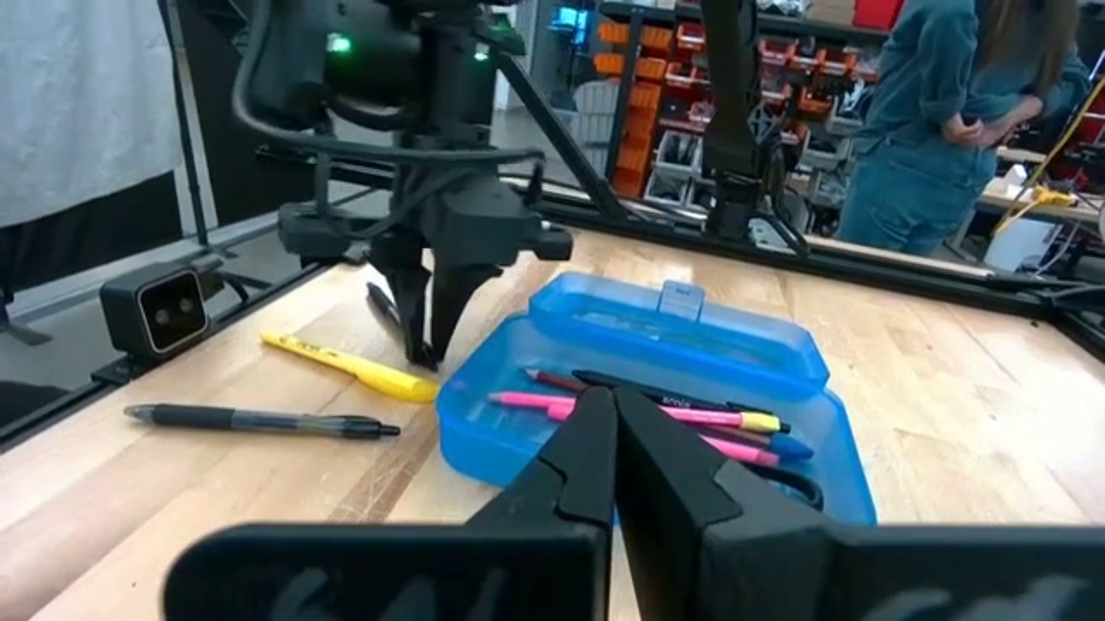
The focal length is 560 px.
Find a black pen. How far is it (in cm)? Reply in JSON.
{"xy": [194, 416], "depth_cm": 30.2}
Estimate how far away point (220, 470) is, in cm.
28.0
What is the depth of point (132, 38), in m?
2.00
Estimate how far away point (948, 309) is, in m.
0.62
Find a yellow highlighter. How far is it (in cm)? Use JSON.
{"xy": [401, 385], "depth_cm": 34.8}
